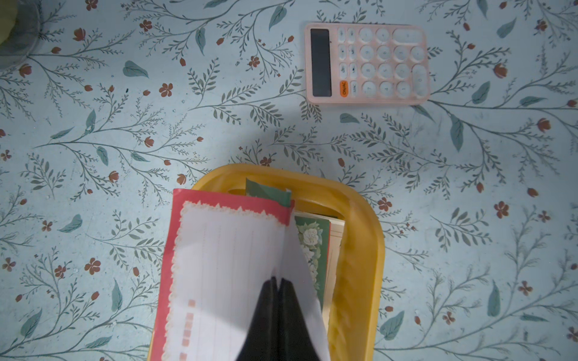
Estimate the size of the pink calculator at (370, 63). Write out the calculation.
Physical size ≈ 14.2 cm
Edge pixels: (305, 62), (428, 65)
Size in pixels = √((428 − 305)² + (65 − 62)²) = 123 px
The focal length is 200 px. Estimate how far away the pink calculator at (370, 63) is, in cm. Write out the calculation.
Distance = focal length × physical size / size in pixels = 200 × 14.2 / 123 = 23.1 cm
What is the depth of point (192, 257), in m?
0.11
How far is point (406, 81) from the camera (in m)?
0.23
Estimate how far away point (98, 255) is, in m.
0.22
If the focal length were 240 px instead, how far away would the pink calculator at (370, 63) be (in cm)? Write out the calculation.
Distance = focal length × physical size / size in pixels = 240 × 14.2 / 123 = 27.7 cm
